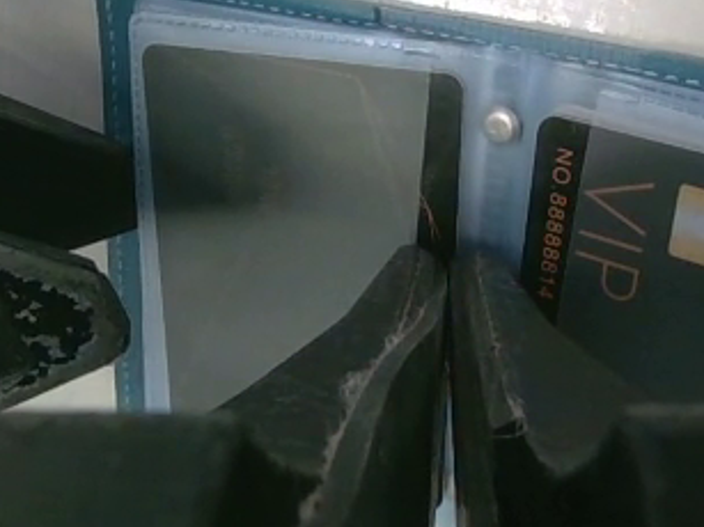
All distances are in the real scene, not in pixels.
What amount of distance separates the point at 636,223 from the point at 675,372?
0.079 ft

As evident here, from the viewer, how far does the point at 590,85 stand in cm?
12.7

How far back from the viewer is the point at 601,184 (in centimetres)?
12.9

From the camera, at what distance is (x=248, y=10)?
6.04 inches

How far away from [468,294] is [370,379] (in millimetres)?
35

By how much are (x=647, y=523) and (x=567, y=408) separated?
0.158ft

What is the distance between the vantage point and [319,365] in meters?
0.093

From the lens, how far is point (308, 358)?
9.6cm

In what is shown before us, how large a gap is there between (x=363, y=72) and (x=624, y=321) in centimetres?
5.7

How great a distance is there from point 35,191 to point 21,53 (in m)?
0.035

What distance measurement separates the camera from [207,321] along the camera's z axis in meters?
0.180

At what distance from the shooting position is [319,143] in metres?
0.151

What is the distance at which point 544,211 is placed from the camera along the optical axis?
13.5cm

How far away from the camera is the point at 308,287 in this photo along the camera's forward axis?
164mm

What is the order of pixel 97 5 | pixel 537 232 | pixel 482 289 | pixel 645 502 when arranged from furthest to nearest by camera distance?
pixel 97 5 → pixel 537 232 → pixel 482 289 → pixel 645 502

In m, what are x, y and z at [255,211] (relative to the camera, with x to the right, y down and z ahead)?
(-0.017, -0.009, 0.163)

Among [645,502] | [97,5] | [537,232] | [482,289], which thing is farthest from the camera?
[97,5]

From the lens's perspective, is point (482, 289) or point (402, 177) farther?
point (402, 177)

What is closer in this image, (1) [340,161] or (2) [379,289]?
(2) [379,289]

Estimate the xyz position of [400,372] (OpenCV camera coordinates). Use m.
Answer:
(0.005, 0.011, 0.090)

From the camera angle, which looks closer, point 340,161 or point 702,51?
point 702,51

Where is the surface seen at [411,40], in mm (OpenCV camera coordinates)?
(9, -35, 140)

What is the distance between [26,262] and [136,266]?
61mm
